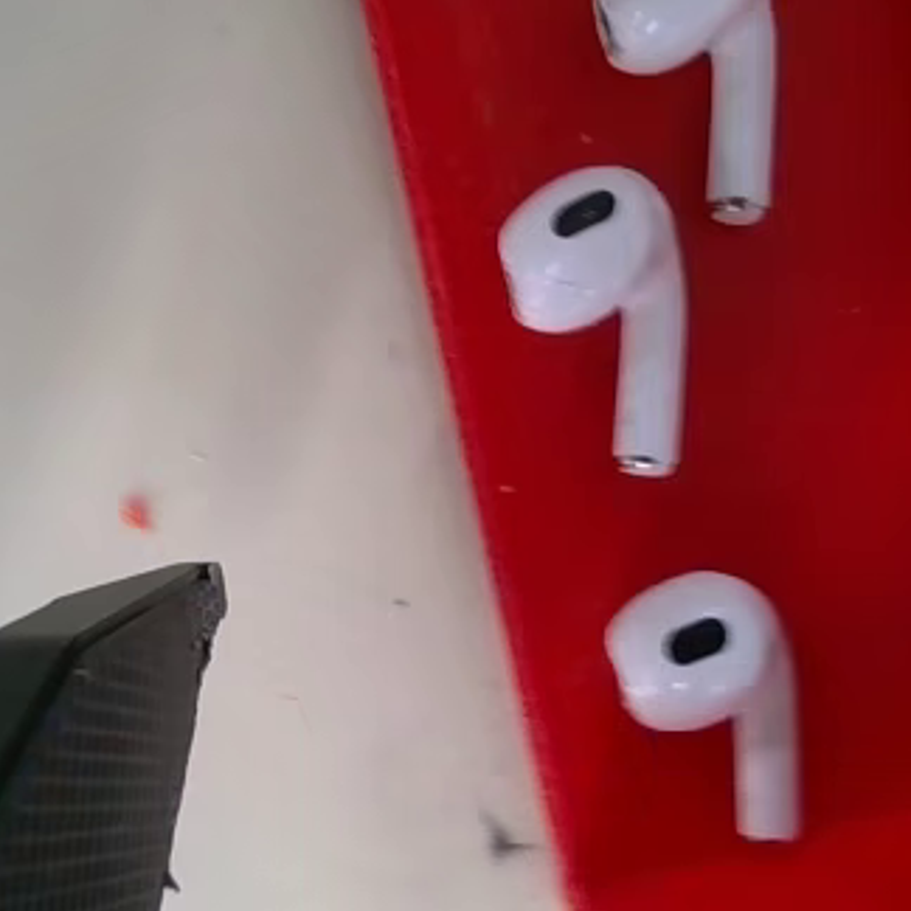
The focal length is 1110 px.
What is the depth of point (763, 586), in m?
0.133
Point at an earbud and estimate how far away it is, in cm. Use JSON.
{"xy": [695, 648], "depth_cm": 11.8}
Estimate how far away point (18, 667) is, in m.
0.072
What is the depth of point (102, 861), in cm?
7.6
